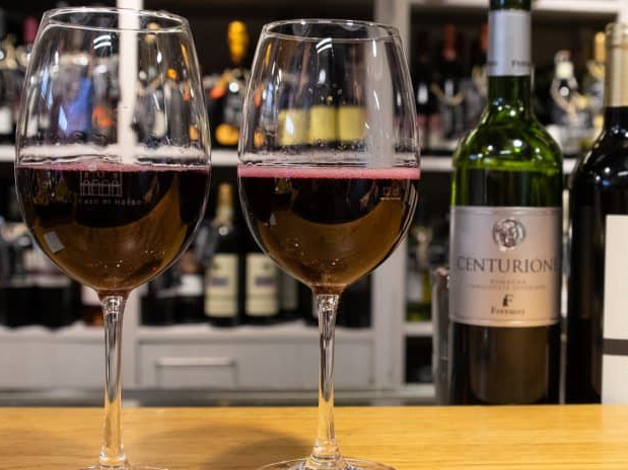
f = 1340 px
How wide should I open the fingers to get around the red wine in glass seen at (112,216)?
A) 84mm
B) 36mm
C) 24mm
D) 55mm

A)

Any idea how far the red wine in glass seen at (112,216) is from the wine bottle seen at (505,222)?
A) 423mm
B) 275mm
C) 650mm
D) 179mm

B)

Compute the depth of the wine bottle seen at (505,222) in camera coordinates.
A) 818mm
B) 1577mm
C) 3039mm
D) 5860mm

A)

Distance of the glass of red wine seen at (112,203) from the lens?
A) 192mm
B) 348mm
C) 631mm
D) 106mm

C)

